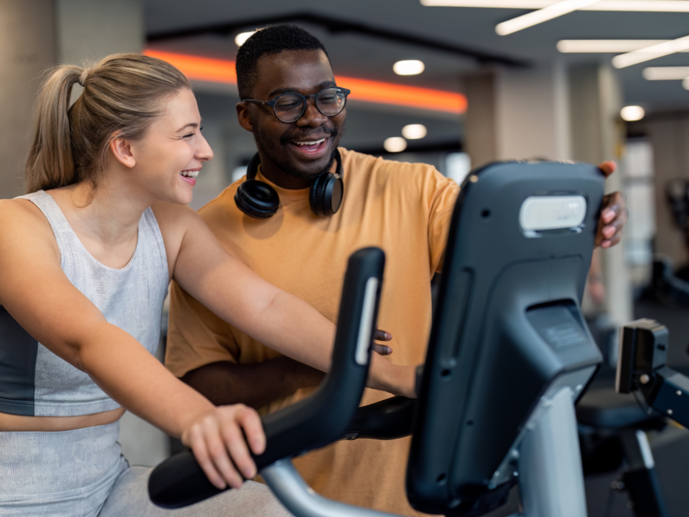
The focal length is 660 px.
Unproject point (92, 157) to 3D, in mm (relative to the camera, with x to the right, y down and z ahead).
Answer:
(-412, -166, 1074)

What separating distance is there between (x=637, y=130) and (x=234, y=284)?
38.1ft

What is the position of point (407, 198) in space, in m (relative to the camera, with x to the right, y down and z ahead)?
(0.12, -0.12, 1.28)

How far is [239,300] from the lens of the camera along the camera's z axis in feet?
3.69

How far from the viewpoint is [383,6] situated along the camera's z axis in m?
4.37

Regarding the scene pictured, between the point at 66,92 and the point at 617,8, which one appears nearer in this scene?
the point at 66,92

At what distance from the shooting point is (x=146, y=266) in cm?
110

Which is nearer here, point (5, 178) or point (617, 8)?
point (5, 178)

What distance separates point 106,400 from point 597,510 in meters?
2.63

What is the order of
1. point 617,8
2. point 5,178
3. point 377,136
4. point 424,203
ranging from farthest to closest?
1. point 377,136
2. point 617,8
3. point 5,178
4. point 424,203

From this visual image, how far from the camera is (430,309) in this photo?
126cm

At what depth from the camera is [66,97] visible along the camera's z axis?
109 cm

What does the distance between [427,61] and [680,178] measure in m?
6.61

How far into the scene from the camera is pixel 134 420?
3201mm

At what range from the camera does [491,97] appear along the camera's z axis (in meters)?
6.51

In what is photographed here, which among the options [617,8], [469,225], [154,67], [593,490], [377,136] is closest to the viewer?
[469,225]

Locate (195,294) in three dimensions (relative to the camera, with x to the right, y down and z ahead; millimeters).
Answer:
(-266, 64, 1174)

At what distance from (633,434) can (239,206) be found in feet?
5.01

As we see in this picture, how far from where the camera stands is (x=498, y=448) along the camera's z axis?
0.68m

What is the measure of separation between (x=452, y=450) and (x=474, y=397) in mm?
60

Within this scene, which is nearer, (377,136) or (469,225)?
(469,225)

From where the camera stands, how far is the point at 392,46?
543 centimetres

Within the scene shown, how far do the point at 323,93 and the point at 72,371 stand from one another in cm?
65
